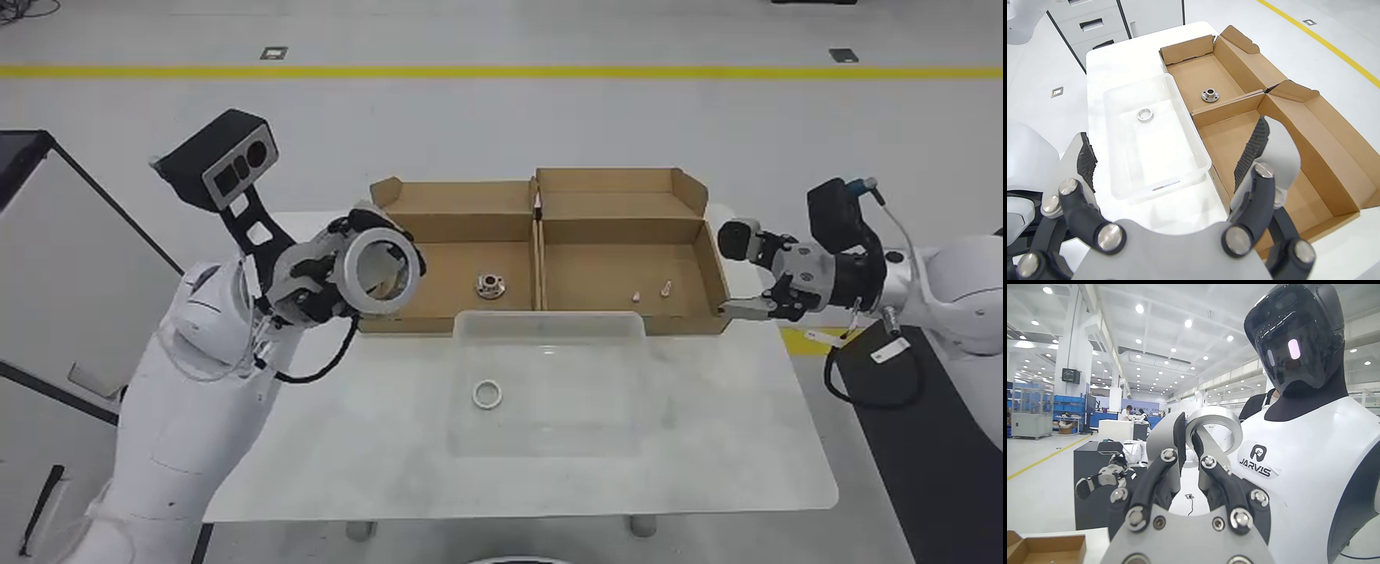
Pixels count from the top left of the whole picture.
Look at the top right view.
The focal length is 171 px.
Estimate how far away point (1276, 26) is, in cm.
195.3
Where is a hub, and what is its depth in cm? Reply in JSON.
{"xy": [1209, 95], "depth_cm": 52.7}
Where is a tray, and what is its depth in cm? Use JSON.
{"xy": [1190, 119], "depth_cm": 38.8}
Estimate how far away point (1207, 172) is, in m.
0.41
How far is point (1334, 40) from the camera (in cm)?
169.7
